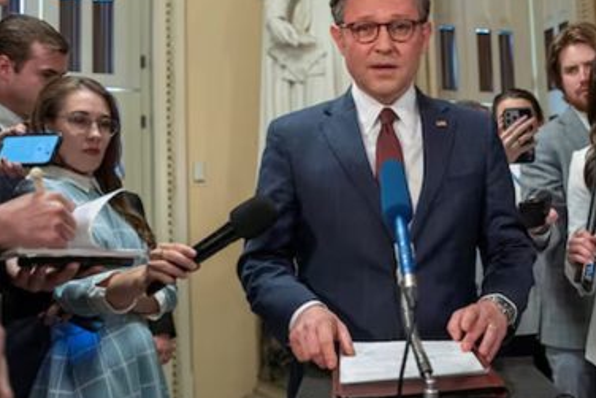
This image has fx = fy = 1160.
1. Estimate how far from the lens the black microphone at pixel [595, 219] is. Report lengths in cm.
approximately 260 centimetres
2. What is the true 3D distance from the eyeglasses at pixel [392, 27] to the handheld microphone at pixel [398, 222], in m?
approximately 0.55 metres
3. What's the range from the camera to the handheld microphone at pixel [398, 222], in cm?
approximately 159 centimetres
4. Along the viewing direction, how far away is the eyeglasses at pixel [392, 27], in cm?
approximately 204 centimetres
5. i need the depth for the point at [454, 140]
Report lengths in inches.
approximately 82 inches
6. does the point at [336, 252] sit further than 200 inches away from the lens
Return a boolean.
false
